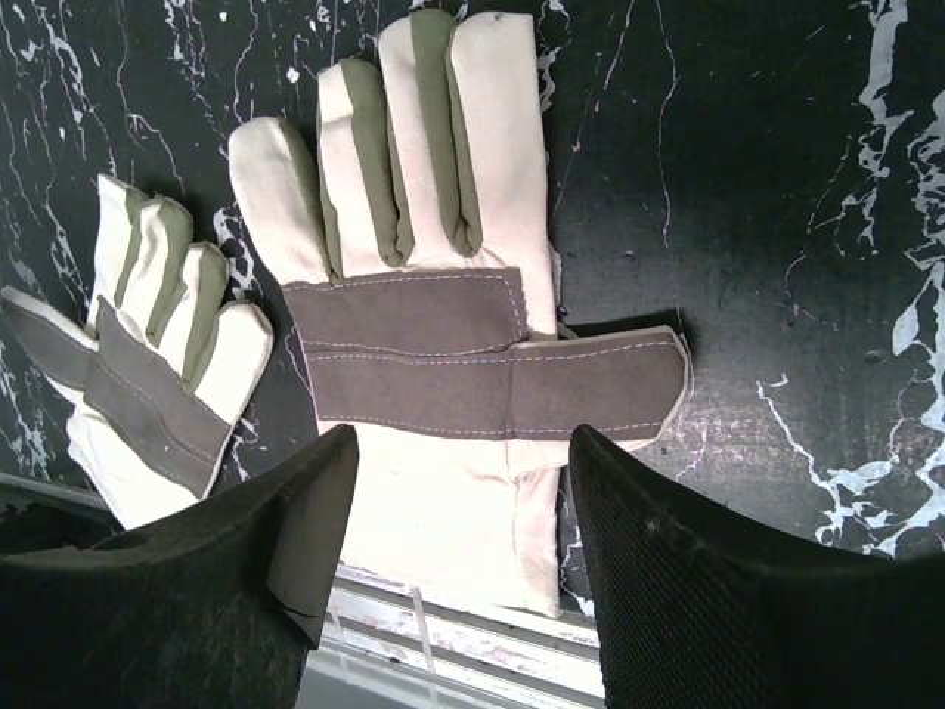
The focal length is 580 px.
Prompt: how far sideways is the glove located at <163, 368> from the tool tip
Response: Best guess: 19.0 cm to the left.

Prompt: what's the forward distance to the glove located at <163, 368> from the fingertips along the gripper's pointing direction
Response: About 14.5 cm, forward only.

